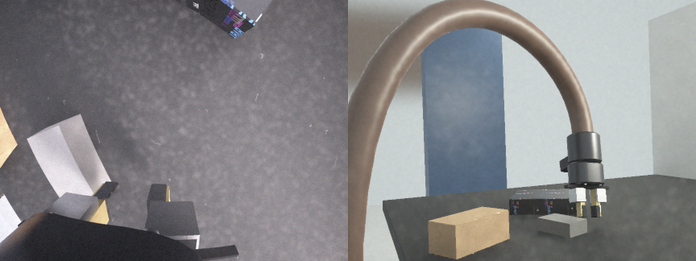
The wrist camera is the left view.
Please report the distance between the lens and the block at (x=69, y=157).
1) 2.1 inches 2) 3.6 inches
2
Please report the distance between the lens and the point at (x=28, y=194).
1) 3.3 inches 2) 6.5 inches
2
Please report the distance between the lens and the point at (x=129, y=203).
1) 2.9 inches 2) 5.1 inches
2
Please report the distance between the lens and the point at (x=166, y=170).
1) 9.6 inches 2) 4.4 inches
2
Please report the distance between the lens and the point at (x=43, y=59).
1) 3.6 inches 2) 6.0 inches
1
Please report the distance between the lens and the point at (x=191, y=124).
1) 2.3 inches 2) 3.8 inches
2
